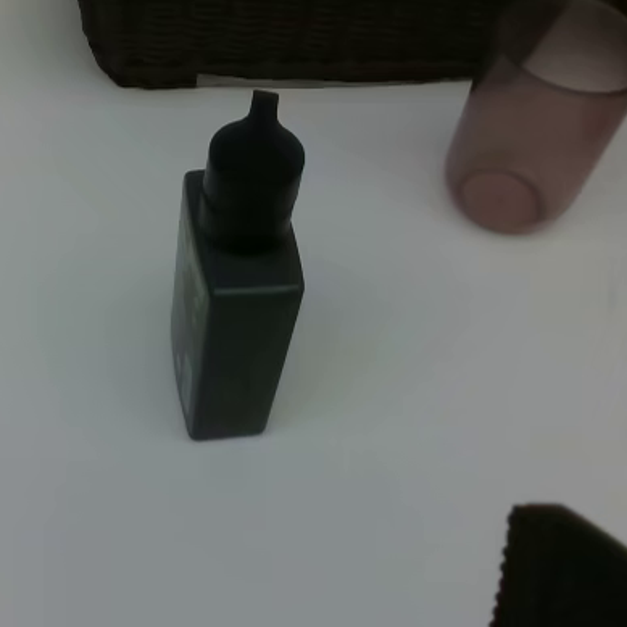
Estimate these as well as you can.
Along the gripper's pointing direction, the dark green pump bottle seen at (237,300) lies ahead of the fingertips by twenty centimetres.
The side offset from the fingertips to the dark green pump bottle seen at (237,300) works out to two centimetres right.
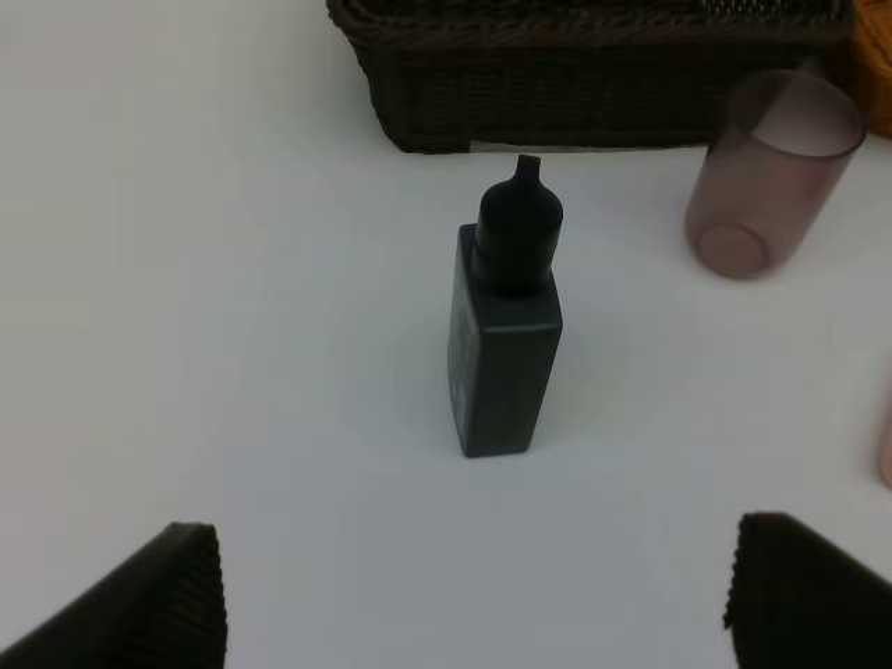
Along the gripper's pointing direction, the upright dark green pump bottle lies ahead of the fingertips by twenty centimetres.
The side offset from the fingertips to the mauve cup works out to sixteen centimetres right.
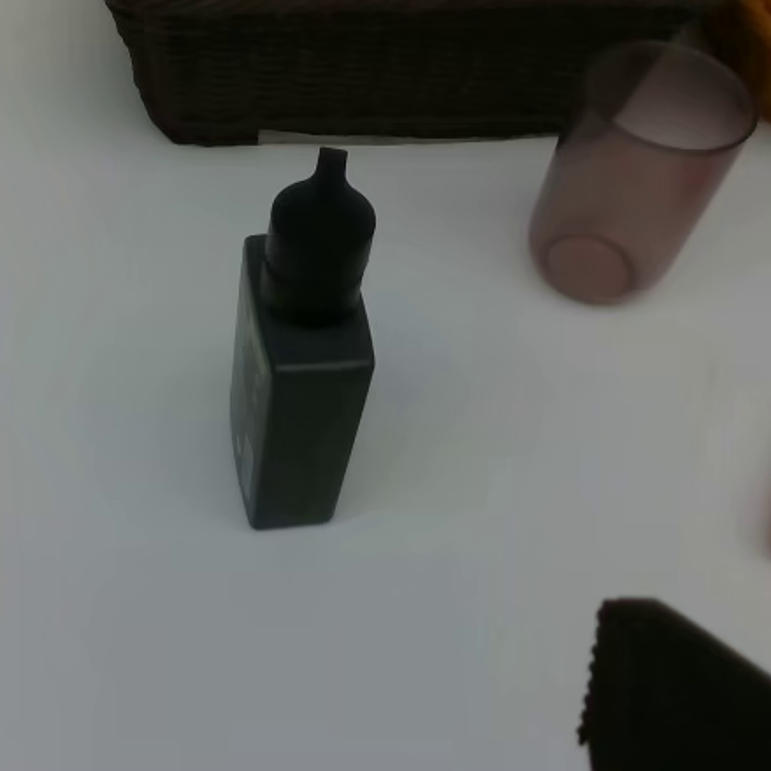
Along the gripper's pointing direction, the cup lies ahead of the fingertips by thirty-two centimetres.
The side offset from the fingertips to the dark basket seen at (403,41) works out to seven centimetres right.
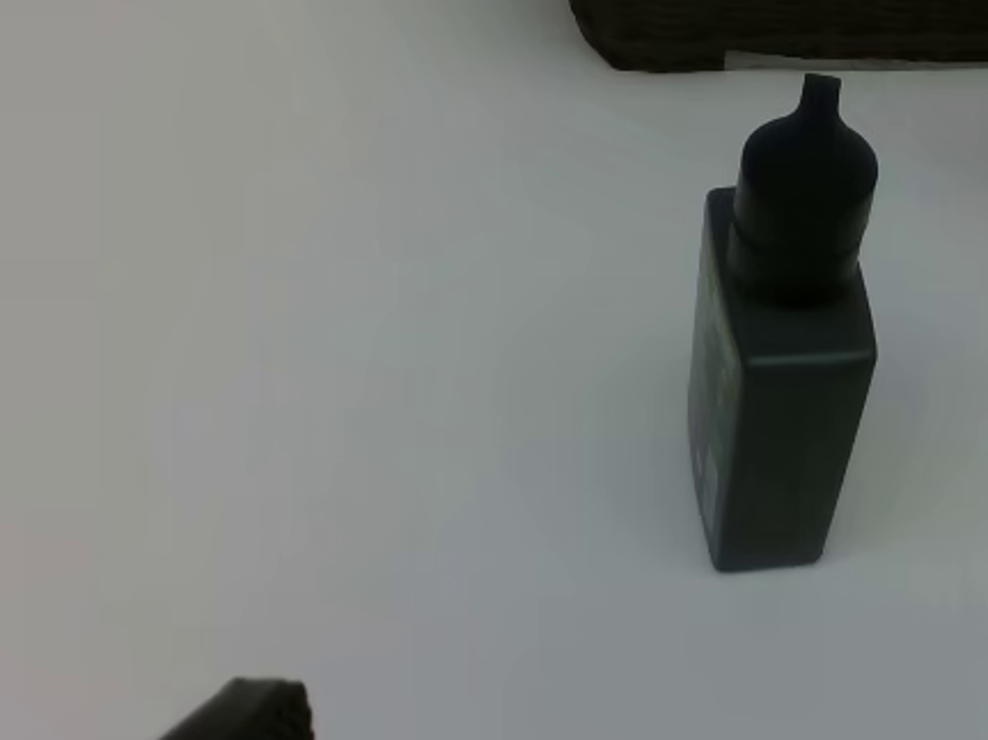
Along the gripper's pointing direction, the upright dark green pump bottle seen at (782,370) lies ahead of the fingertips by twenty centimetres.
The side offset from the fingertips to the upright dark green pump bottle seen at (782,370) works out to two centimetres right.
